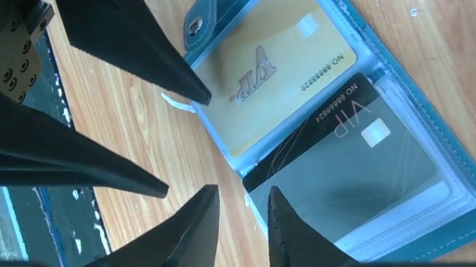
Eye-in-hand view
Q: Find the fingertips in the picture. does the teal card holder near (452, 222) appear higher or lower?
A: The teal card holder near (452, 222) is lower in the picture.
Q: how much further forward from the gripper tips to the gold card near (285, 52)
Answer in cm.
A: About 7.5 centimetres along the axis.
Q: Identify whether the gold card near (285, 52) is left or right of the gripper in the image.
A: right
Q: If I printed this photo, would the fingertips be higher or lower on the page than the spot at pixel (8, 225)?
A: The fingertips are higher in the photo.
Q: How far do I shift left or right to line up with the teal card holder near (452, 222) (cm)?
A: Just about 8.7 centimetres right.
